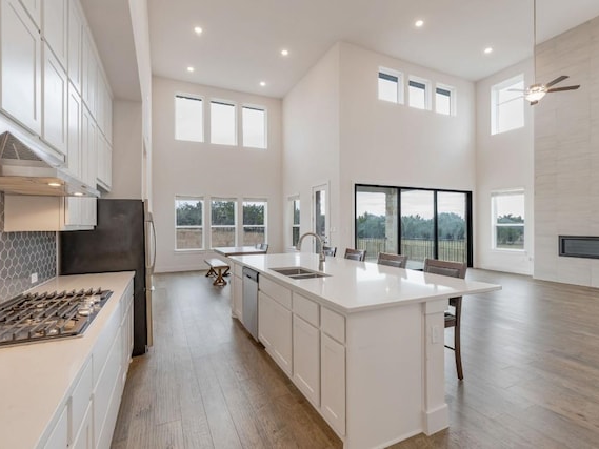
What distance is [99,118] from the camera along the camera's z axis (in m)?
2.80

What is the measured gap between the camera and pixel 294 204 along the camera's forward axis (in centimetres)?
890

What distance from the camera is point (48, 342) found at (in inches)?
51.8

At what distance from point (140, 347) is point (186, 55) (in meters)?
6.61

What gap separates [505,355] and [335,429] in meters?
2.19

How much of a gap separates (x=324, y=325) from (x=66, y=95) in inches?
85.8

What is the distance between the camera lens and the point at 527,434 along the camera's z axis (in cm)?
196

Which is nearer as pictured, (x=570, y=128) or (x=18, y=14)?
(x=18, y=14)

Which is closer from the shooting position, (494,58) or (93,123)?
(93,123)

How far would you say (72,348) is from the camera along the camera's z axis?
1257mm

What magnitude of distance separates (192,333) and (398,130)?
6500 mm

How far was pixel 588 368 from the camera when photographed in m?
2.78

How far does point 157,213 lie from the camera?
26.0 feet

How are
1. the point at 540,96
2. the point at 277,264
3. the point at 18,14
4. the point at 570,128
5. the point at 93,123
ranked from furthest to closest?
the point at 570,128 → the point at 540,96 → the point at 277,264 → the point at 93,123 → the point at 18,14

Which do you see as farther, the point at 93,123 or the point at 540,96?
the point at 540,96

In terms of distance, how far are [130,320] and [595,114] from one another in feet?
28.4

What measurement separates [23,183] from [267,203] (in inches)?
313

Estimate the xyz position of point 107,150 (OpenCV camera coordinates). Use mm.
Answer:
(-2103, -808, 3223)

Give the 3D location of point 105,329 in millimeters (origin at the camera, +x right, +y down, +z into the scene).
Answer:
(-1041, 564, 1578)

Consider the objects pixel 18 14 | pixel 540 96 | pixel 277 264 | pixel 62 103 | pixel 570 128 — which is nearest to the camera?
pixel 18 14

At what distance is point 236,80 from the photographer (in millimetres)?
8241

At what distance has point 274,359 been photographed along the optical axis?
286 centimetres

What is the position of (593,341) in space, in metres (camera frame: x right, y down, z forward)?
(3.23, 1.29, 3.39)
